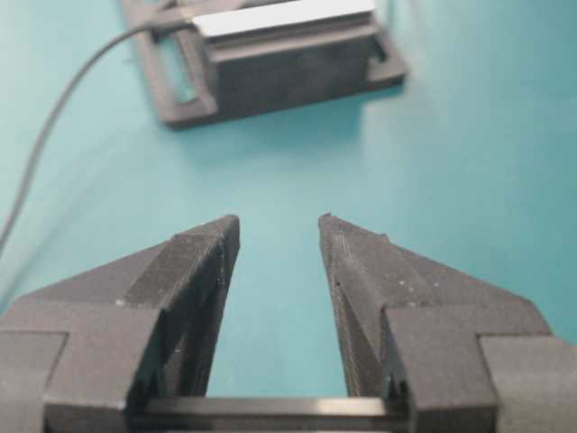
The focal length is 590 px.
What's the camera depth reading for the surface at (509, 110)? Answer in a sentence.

From the viewpoint of this photo, the surface at (509, 110) is 14 in away.

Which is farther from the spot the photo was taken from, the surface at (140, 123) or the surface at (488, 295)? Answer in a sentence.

Of the pair the surface at (140, 123) and the surface at (488, 295), the one farther out is the surface at (140, 123).

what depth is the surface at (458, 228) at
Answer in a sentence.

The scene depth at the surface at (458, 228) is 12 in.

